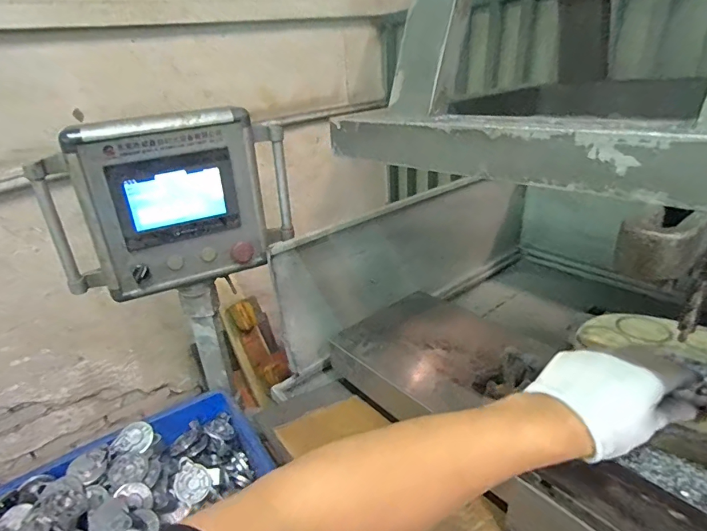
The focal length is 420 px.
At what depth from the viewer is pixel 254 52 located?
1.471 metres

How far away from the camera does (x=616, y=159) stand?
266 mm

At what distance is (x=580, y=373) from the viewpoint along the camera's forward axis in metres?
0.370

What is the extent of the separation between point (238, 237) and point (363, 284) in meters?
0.299

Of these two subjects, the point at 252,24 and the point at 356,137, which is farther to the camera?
the point at 252,24

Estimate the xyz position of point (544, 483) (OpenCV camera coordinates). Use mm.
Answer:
(205, 237, 476)

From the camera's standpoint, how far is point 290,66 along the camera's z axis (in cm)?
155.3

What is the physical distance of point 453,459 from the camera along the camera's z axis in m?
0.301

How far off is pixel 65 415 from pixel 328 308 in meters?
1.180

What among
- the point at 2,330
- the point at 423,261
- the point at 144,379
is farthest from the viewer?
the point at 144,379

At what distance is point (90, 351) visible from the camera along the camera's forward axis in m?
1.365

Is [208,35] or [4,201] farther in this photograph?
[208,35]

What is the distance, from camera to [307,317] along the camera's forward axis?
0.824 meters

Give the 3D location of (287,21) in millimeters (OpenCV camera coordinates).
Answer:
(-243, -881, 1491)

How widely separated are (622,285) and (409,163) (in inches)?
34.81

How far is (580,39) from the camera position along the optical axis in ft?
1.838

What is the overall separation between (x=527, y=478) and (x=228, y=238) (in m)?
0.572

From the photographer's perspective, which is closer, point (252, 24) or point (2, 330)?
point (2, 330)

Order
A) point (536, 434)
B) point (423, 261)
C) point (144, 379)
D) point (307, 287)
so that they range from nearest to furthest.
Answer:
point (536, 434) < point (307, 287) < point (423, 261) < point (144, 379)

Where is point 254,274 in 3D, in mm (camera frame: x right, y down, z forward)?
(-425, 39, 1738)

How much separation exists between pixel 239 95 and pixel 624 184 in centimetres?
147.8

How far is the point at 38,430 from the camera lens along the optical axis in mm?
1342

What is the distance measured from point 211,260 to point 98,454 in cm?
40.2
